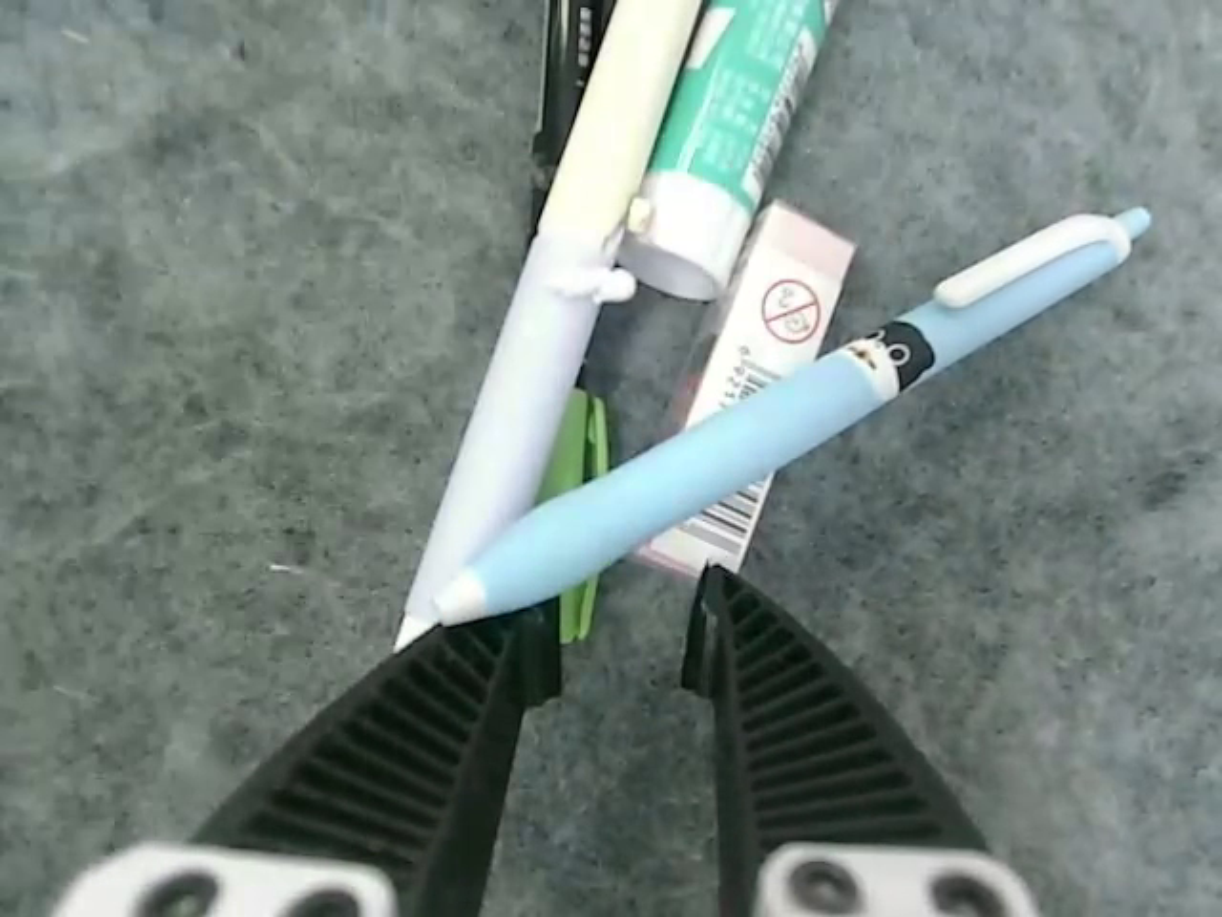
the blue pen at (x=802, y=411) how wide
The blue pen at (x=802, y=411) is approximately 1.1 cm in width.
Estimate how far from the lens the glue is.
The glue has a depth from the camera of 12.7 cm.
Estimate, in the real 3D scene, the distance from the blue pen at (x=802, y=411) to the white pen at (x=537, y=363).
From the blue pen at (x=802, y=411) to the white pen at (x=537, y=363) it is 3.8 cm.
